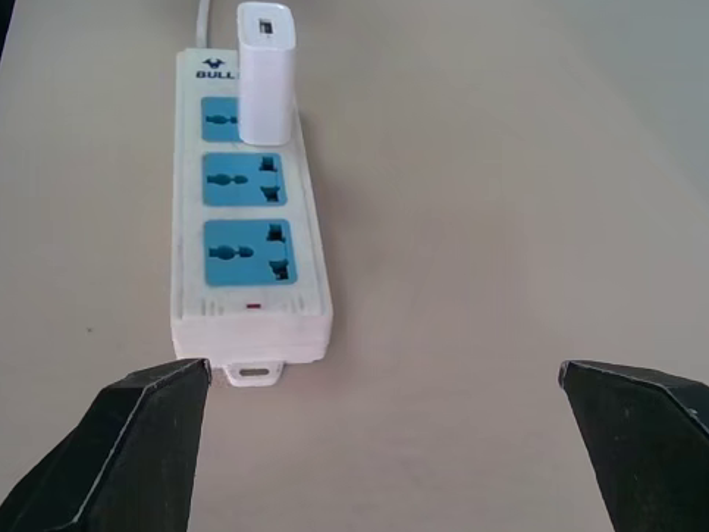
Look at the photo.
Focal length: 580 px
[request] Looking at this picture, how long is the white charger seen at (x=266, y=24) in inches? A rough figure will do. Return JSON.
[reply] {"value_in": 2}
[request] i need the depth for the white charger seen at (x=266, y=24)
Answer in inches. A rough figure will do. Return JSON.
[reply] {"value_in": 9}
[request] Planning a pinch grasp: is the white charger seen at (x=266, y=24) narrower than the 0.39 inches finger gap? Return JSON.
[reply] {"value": false}
